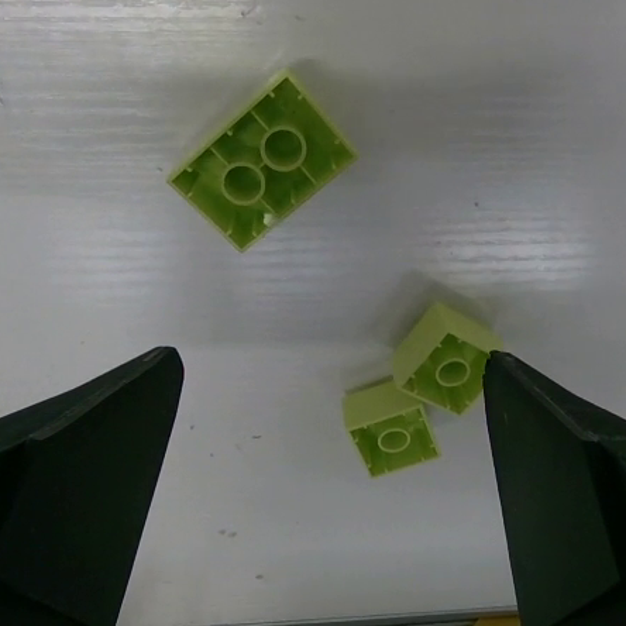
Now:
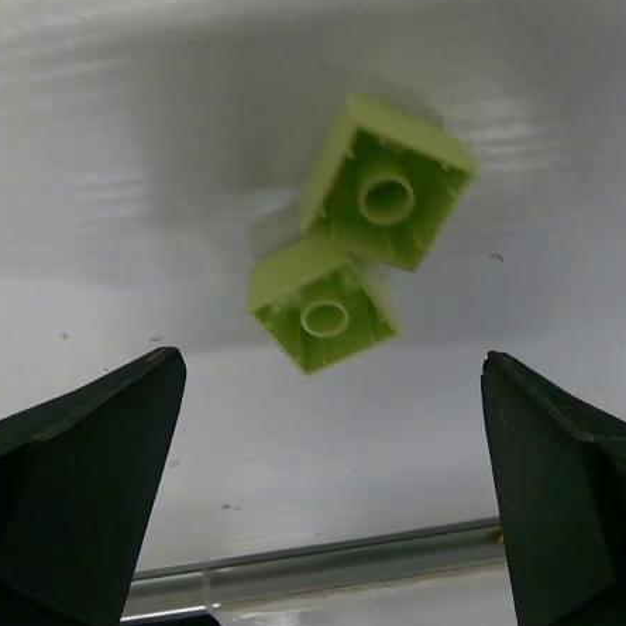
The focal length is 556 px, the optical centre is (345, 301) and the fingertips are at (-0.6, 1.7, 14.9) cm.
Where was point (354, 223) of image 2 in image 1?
[429, 383]
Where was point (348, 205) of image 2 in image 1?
[429, 373]
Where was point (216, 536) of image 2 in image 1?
[243, 604]
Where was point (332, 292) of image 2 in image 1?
[403, 424]
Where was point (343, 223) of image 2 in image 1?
[422, 383]
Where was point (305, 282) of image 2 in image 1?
[389, 417]
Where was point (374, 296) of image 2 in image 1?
[431, 429]
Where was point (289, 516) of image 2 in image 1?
[311, 591]
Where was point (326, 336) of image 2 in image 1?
[392, 451]
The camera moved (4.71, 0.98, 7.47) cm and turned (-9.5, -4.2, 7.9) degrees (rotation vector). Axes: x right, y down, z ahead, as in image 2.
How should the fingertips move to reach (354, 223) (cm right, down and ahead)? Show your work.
In image 1: (429, 383)
Lens distortion: small
With the camera's turn undone = (429, 383) rotated by (9.5, 4.2, -7.9) degrees = (474, 276)
Shift in x = 474 - 354 = 120 px
Pixels from centre = 474 - 345 = 129 px
Depth = (focal length * move right - pixels from centre * move ahead) / shift = (556 * 4.71 - 129 * 7.47) / 120 = (2618.76 - 963.63) / 120 = 1655.13 / 120 = 13.8 cm
Right of the camera = (x - centre x) * depth / focal length = (354 - 345) * 13.8 / 556 = 0.2 cm
Down from the camera = (y - centre y) * depth / focal length = (223 - 301) * 13.8 / 556 = -1.9 cm
From the fingertips = (right, down, depth) - fingertips = (0.2, -1.9, 13.8) - (-0.6, 1.7, 14.9) = (0.8, -3.6, -1.1) cm
Would the fingertips close on that exact spot? no
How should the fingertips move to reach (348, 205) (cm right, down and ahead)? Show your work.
In image 1: (429, 373)
Lens distortion: small
With the camera's turn undone = (429, 373) rotated by (9.5, 4.2, -7.9) degrees = (473, 266)
Shift in x = 473 - 348 = 125 px
Pixels from centre = 473 - 345 = 128 px
Depth = (focal length * move right - pixels from centre * move ahead) / shift = (556 * 4.71 - 128 * 7.47) / 125 = (2618.76 - 956.16) / 125 = 1662.6 / 125 = 13.3 cm
Right of the camera = (x - centre x) * depth / focal length = (348 - 345) * 13.3 / 556 = 0.1 cm
Down from the camera = (y - centre y) * depth / focal length = (205 - 301) * 13.3 / 556 = -2.3 cm
From the fingertips = (right, down, depth) - fingertips = (0.1, -2.3, 13.3) - (-0.6, 1.7, 14.9) = (0.7, -4.0, -1.6) cm
Would the fingertips close on that exact spot? no
